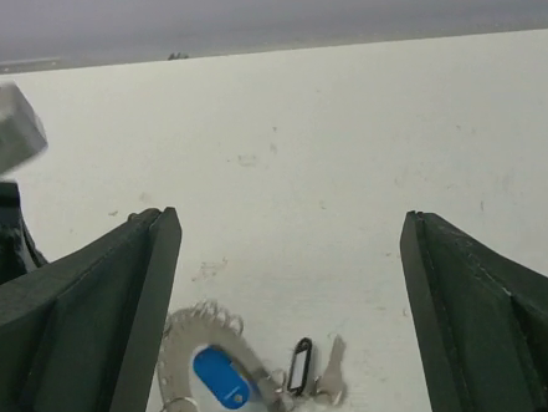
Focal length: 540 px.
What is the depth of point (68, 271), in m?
0.095
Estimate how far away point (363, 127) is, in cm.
61.6
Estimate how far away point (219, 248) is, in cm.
53.8
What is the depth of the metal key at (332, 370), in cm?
42.4
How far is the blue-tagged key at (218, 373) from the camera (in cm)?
42.3
